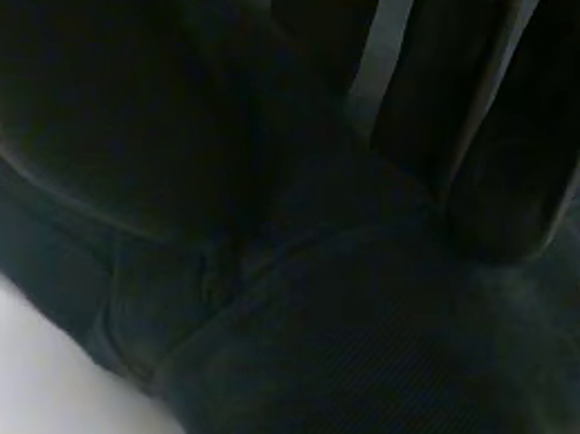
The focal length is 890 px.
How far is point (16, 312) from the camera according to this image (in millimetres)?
149

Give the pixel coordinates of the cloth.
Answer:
(379, 430)

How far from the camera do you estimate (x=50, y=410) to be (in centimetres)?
13.9

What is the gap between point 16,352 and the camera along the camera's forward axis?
0.474 ft

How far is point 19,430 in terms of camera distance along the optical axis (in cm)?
13.6
